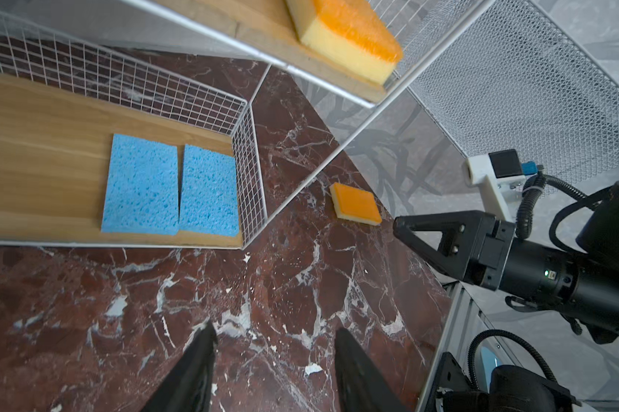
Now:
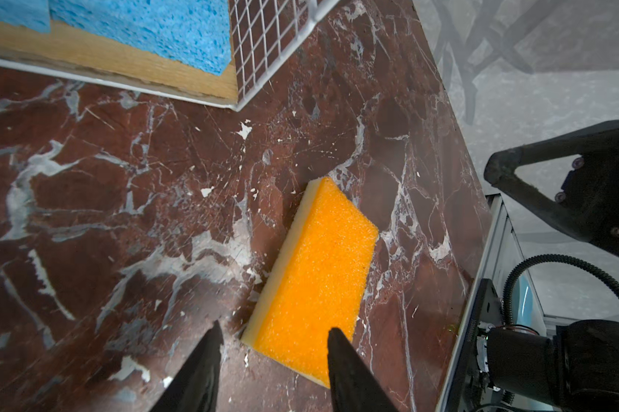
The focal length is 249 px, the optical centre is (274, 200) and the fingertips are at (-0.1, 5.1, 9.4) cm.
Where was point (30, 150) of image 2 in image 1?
[164, 277]
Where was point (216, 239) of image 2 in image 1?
[232, 314]
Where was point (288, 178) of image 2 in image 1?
[270, 280]
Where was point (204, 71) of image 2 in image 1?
[228, 236]
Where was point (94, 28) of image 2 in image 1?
[189, 230]
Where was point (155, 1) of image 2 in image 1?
[210, 216]
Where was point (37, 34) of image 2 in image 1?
[171, 236]
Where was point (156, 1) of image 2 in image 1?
[211, 216]
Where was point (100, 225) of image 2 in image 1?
[185, 307]
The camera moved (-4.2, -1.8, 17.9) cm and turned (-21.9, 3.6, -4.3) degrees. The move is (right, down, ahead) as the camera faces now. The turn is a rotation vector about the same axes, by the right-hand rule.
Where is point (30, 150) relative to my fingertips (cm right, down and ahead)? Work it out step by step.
Same point in image 1: (164, 277)
Lens distortion: small
Corrected for the turn = (164, 277) rotated by (21.9, -3.6, 4.3) degrees = (147, 171)
Disparity in x = 147 − 30 = 117 px
Pixels from centre = 147 − 274 = -127 px
Depth = (focal length × move right − pixels from centre × move ahead) ÷ disparity = (249 × (-4.2) − (-127) × 17.9) ÷ 117 = (-1045.8 − (-2273.3)) ÷ 117 = 1227.5 ÷ 117 = 10.5 cm
Right of the camera ≈ -10.3 cm
Down from the camera ≈ -1.9 cm
From the fingertips = (right, down, depth) − fingertips = (-10.3, -1.9, 10.5) − (-0.1, 5.1, 9.4) = (-10.2, -7.0, 1.1) cm
Between the fingers? no
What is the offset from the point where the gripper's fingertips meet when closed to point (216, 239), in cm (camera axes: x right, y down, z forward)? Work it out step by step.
Same point in image 1: (232, 314)
Lens distortion: small, but non-square pixels can throw off triangulation
Depth ≈ 14.7 cm
Right of the camera ≈ -3.4 cm
Down from the camera ≈ 2.1 cm
From the fingertips = (right, down, depth) − fingertips = (-3.4, 2.1, 14.7) − (-0.1, 5.1, 9.4) = (-3.3, -3.0, 5.3) cm
Between the fingers? no
